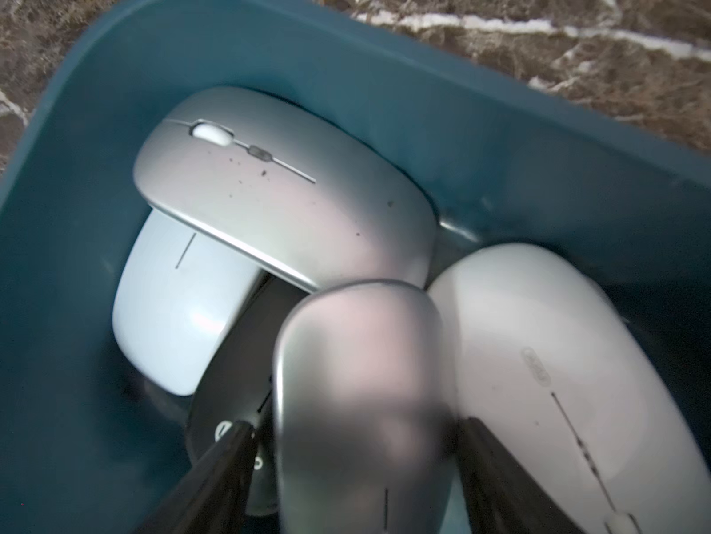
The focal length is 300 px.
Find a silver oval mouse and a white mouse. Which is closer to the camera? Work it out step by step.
Silver oval mouse: at (246, 167), depth ≈ 9.8 cm
White mouse: at (187, 284), depth ≈ 12.1 cm
Depths: 9.8 < 12.1
Answer: silver oval mouse
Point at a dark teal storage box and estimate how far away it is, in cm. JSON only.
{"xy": [13, 410], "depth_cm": 10.3}
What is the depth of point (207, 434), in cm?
10.9
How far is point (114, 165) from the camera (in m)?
0.11
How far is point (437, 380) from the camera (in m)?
0.08
